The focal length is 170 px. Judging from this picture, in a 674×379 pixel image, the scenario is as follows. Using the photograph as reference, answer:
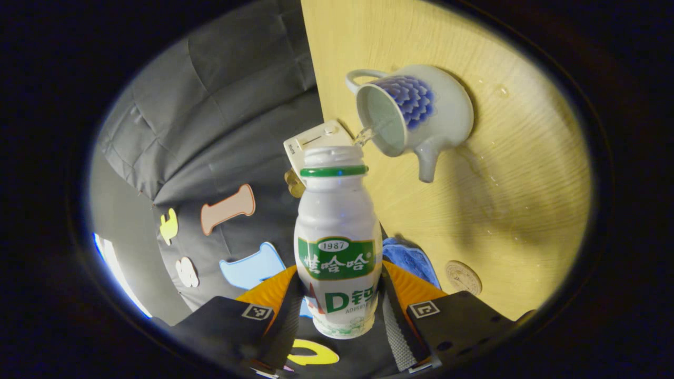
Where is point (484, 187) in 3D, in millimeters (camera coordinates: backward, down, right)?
(-116, -6, 135)

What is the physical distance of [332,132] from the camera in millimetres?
379

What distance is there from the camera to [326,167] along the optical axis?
0.087 meters

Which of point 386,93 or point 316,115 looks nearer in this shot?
point 386,93

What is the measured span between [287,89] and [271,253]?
27.73 inches

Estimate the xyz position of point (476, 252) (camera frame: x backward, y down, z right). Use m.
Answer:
(-0.157, 0.090, 0.181)

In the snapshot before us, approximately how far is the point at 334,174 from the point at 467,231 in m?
0.196

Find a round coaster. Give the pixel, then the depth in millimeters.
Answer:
[463, 278], 196 millimeters

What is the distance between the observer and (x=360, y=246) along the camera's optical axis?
0.088 metres

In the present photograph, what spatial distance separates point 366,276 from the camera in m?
0.090

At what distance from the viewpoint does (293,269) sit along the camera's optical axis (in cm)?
11.3

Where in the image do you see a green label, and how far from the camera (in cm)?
(338, 247), 8.5 cm

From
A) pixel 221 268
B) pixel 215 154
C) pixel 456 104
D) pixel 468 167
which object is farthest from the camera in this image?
pixel 215 154

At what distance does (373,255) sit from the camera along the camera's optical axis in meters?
0.092

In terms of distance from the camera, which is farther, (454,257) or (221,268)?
(221,268)

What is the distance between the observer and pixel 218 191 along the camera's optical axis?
0.606 m

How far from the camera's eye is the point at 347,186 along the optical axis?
0.296 ft

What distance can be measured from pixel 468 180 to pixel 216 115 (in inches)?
31.88

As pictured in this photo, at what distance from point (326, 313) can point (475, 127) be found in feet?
0.657

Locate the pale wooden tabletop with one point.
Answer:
(515, 173)
